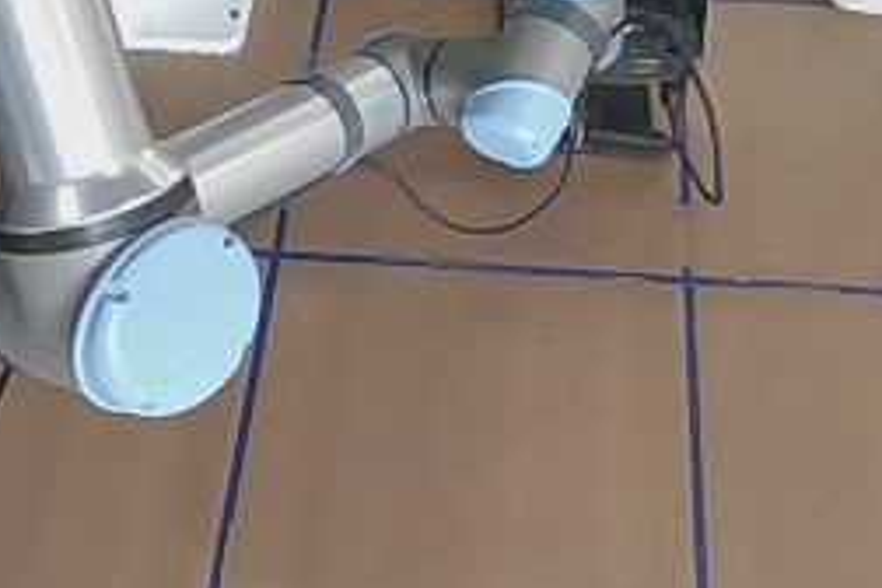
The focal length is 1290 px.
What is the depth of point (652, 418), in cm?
115.4
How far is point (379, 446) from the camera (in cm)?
113.6
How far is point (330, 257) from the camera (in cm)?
125.6
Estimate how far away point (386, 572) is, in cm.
106.8
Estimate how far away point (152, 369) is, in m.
0.711
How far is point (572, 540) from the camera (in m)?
1.085
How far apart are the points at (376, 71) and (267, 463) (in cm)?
35.3
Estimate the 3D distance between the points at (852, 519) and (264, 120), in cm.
59.2
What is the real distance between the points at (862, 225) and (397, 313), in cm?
47.0
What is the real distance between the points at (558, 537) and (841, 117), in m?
0.577
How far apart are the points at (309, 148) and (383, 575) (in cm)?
35.8
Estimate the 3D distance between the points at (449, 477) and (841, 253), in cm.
45.4
